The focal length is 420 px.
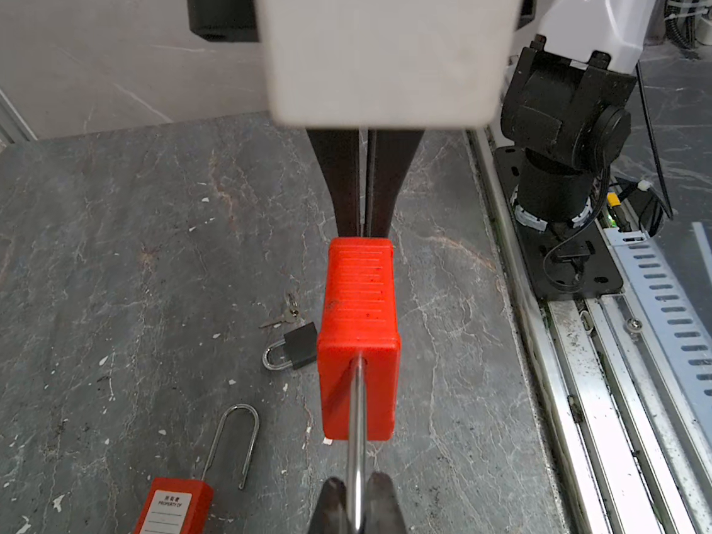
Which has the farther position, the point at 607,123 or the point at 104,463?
the point at 104,463

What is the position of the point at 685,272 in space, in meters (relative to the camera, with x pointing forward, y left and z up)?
(0.356, -0.278, -0.005)

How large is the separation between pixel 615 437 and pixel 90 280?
502 millimetres

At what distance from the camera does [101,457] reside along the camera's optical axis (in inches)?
12.97

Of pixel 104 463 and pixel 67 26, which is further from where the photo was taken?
pixel 67 26

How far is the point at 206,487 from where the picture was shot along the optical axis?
289mm

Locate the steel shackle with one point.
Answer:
[357, 419]

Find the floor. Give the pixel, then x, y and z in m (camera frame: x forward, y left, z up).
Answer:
[16, 301], at (0.452, 0.362, -0.034)

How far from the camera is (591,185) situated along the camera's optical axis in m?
0.369

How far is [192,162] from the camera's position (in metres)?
0.572

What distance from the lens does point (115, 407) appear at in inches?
14.03

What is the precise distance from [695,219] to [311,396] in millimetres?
379

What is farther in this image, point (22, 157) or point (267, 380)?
point (22, 157)

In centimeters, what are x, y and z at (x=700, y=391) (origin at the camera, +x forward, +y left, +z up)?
(29.6, -24.2, -8.2)

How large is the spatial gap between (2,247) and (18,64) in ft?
1.033

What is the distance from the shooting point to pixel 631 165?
44.5 cm

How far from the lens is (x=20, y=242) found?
0.517 metres

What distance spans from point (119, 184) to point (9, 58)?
0.978ft

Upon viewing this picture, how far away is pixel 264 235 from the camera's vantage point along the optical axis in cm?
46.3
